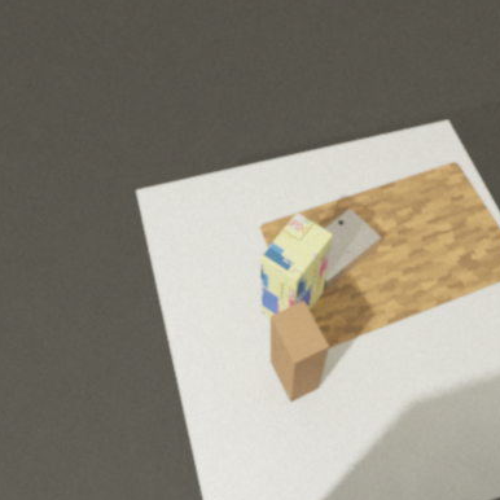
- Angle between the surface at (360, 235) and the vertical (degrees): 90
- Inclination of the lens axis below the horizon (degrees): 61
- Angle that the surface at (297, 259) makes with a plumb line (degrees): 90
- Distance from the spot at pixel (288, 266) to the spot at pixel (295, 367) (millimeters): 153
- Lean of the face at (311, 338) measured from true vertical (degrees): 90
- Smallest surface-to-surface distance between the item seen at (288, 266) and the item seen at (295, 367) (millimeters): 31
